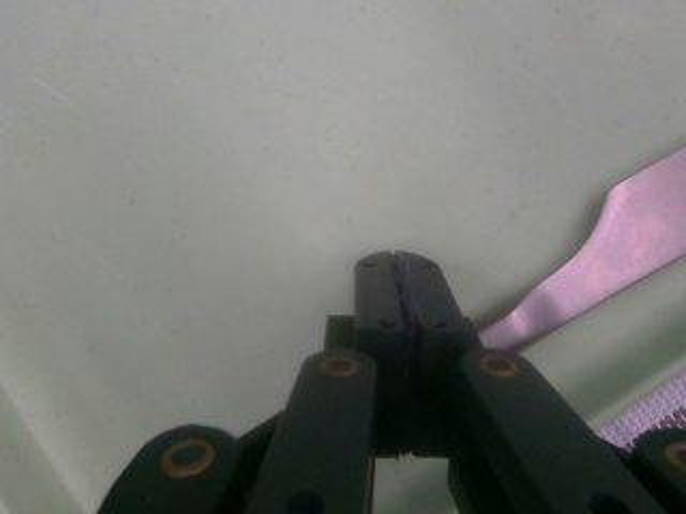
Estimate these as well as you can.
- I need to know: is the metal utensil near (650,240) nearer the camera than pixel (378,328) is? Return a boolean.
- False
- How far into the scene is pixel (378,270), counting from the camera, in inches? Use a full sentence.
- The distance from the camera to pixel (378,270) is 3.5 in.
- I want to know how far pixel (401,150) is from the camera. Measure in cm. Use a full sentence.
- The range from the camera to pixel (401,150) is 11.4 cm.
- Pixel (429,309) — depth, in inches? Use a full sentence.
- Pixel (429,309) is at a depth of 3.1 in.
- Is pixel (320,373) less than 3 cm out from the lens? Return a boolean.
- False
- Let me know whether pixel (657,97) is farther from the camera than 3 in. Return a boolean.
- True
